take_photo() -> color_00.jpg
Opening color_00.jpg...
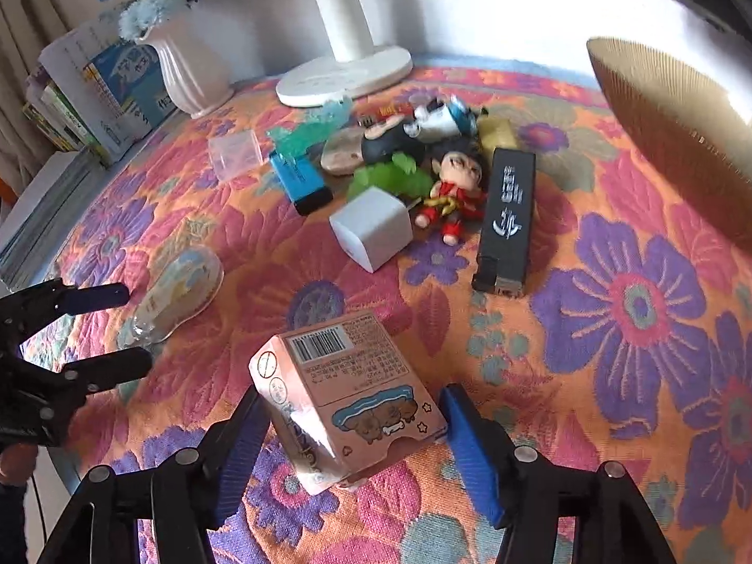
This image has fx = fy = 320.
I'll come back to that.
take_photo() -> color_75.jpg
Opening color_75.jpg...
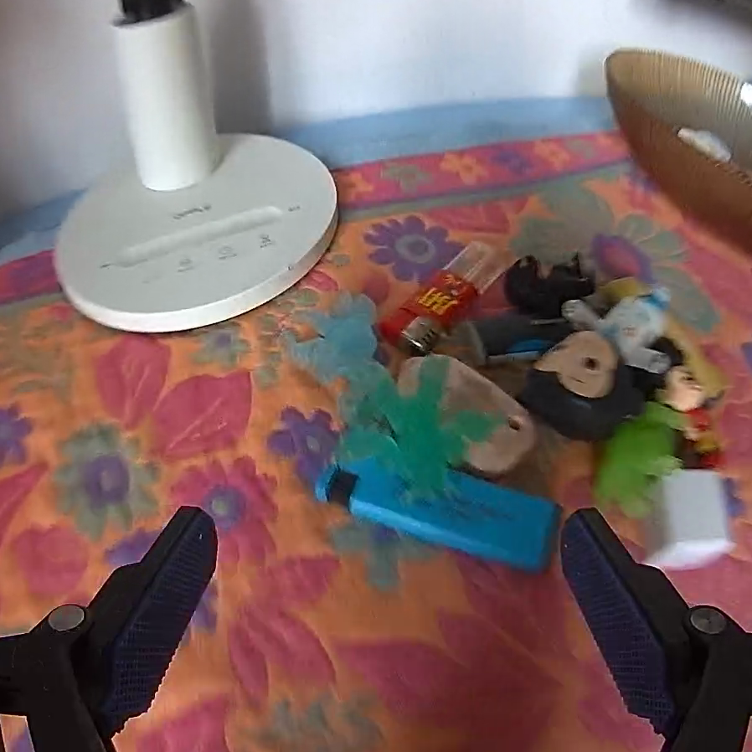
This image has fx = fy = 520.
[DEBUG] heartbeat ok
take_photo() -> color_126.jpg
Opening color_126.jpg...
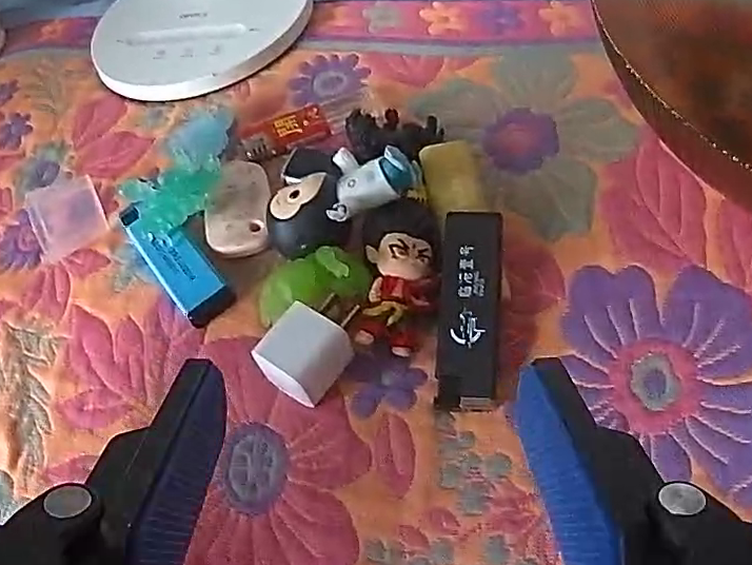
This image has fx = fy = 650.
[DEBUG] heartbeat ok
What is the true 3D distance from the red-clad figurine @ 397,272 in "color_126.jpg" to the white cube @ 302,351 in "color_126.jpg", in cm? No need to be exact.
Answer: It comes to 5 cm.
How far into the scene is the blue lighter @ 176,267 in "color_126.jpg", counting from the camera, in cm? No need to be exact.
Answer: It's roughly 29 cm from the lens.
